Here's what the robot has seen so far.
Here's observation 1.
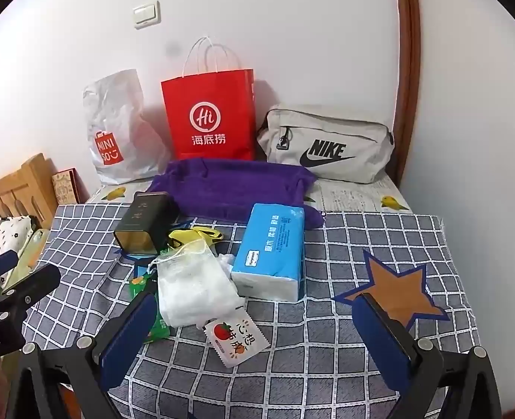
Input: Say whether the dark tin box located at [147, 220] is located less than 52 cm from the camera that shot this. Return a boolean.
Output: true
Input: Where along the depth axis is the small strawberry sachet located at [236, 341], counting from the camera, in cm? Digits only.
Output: 24.8
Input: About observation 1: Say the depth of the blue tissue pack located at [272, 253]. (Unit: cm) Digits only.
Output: 30.3
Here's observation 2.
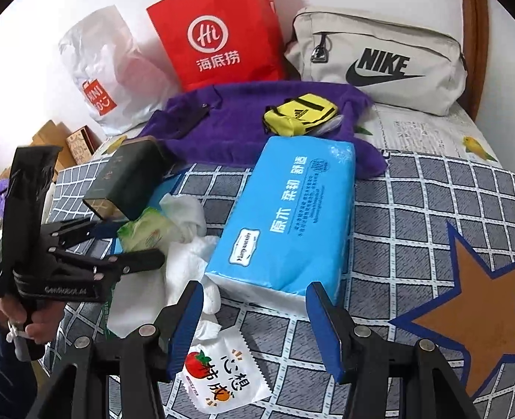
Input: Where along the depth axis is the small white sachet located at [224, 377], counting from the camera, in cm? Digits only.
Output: 13.8
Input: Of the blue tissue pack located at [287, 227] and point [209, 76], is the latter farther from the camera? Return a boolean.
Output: true
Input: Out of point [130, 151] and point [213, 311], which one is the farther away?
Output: point [130, 151]
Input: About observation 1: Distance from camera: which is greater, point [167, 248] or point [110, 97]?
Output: point [110, 97]
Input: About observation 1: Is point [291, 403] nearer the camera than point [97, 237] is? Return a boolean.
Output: true
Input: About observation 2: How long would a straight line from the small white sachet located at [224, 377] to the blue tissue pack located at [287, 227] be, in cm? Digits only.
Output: 12.2
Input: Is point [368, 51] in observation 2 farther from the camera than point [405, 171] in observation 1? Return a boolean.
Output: false
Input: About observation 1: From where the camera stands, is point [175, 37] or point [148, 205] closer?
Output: point [148, 205]
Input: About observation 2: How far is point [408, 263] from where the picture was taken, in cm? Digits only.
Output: 17.1
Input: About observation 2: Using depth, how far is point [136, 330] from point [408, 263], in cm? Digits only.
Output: 20.8
